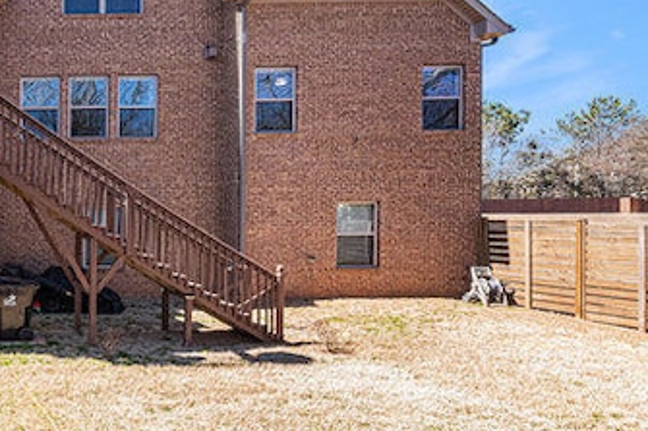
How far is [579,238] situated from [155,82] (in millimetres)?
9387

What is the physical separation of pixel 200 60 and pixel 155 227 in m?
5.86

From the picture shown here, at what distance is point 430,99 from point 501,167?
149 ft

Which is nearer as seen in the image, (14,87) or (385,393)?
(385,393)

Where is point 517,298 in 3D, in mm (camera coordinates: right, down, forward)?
(4033, 1712, 17184)

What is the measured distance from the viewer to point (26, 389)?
9320 mm

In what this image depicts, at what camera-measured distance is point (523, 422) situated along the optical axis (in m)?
9.15

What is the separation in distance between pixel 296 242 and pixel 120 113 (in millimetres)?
4906

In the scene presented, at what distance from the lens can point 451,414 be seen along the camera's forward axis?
363 inches

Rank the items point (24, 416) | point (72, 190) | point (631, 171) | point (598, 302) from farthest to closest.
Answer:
point (631, 171), point (598, 302), point (72, 190), point (24, 416)

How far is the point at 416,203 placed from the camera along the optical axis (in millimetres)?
17535

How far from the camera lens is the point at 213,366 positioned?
36.6 feet

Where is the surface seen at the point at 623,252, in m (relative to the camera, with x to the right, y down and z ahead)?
(5.36, 0.61, 14.84)

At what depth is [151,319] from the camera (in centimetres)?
1468

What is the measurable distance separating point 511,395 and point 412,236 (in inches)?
295

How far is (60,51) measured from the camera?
53.0 feet

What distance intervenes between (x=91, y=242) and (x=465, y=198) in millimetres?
8901

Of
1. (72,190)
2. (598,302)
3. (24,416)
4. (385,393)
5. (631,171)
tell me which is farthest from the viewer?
(631,171)

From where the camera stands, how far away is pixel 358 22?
55.5ft

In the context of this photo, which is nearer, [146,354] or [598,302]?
[146,354]

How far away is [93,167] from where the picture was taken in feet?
39.9

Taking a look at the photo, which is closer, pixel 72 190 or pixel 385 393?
pixel 385 393

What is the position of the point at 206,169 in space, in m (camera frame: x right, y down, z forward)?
(-2.71, -1.06, 17.30)
